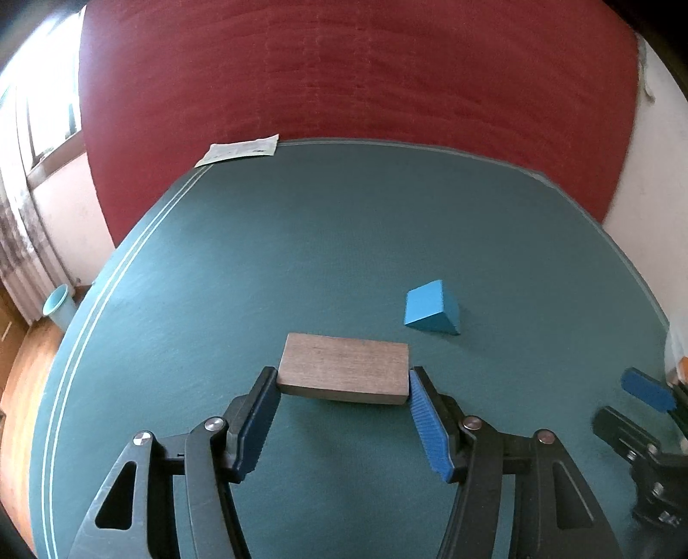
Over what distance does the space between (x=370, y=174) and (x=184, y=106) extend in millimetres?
378

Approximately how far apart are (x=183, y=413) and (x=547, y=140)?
0.66 meters

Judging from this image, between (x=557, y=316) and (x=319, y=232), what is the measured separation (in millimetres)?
206

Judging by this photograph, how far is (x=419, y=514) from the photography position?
8.5 centimetres

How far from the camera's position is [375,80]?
1.039 feet

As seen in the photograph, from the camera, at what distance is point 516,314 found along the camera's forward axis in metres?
0.16

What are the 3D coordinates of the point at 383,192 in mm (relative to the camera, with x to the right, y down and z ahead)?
(36, -109, 261)

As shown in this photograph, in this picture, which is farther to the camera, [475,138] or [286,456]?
[475,138]

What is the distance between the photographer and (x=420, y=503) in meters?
0.09

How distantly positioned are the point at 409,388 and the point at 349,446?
0.128 feet

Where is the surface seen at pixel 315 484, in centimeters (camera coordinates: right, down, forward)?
(-1.5, 8.3, 9.6)

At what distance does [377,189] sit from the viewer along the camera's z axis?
26.5 centimetres

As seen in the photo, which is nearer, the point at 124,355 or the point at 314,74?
the point at 124,355

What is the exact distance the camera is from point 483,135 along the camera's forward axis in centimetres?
37.1

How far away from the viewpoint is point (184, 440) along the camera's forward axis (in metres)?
0.06

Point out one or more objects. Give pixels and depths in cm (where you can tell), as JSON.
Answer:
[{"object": "green desk", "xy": [301, 241], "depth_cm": 20.1}, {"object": "wooden block", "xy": [344, 368], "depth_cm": 11.2}, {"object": "blue wedge", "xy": [432, 308]}]

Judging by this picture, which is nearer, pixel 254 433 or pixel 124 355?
pixel 254 433

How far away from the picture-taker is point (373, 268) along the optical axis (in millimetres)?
183
